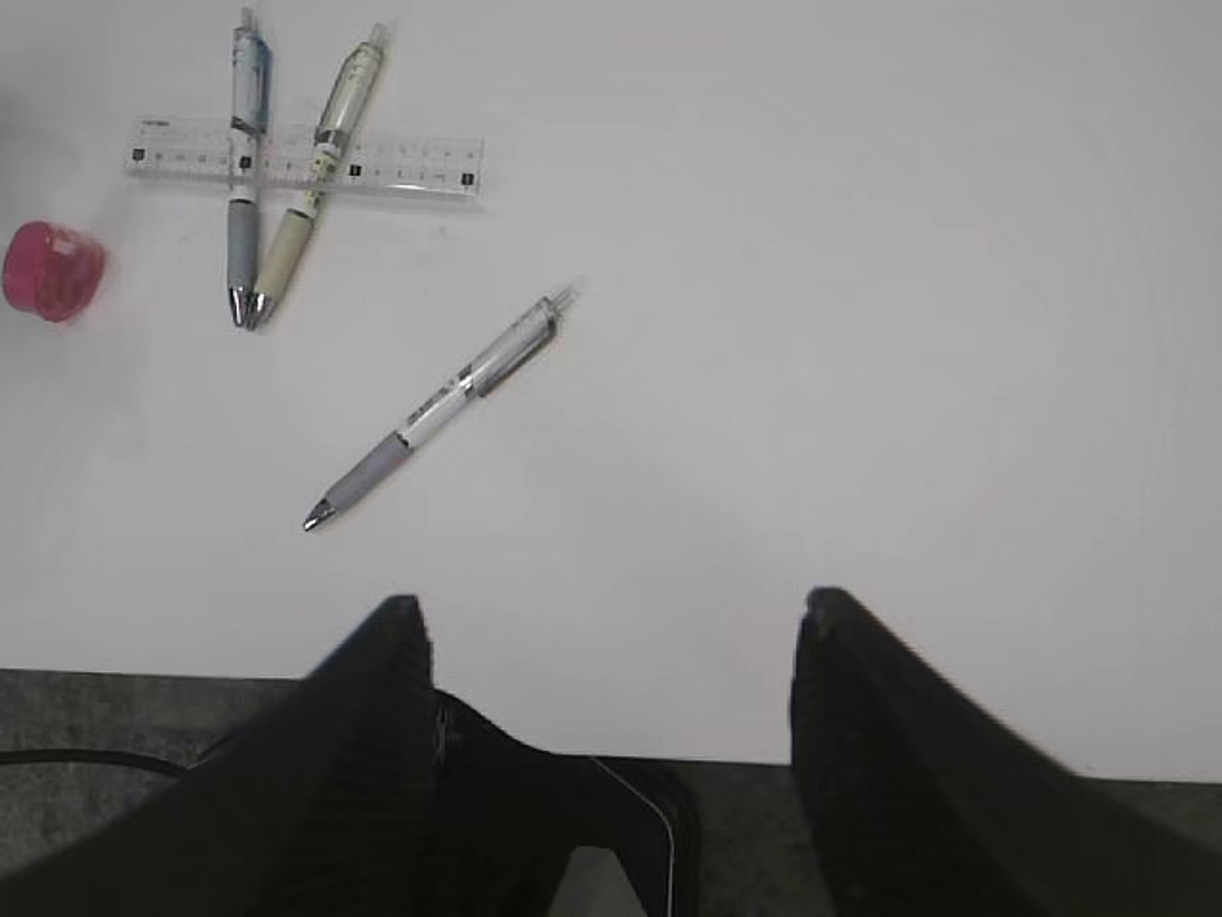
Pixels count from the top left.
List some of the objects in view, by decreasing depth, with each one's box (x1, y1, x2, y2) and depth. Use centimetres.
- pen: [227, 8, 269, 327], 42.1 cm
- clear plastic ruler: [124, 118, 483, 199], 41.8 cm
- pen: [246, 25, 388, 329], 41.6 cm
- pen: [304, 285, 577, 531], 39.0 cm

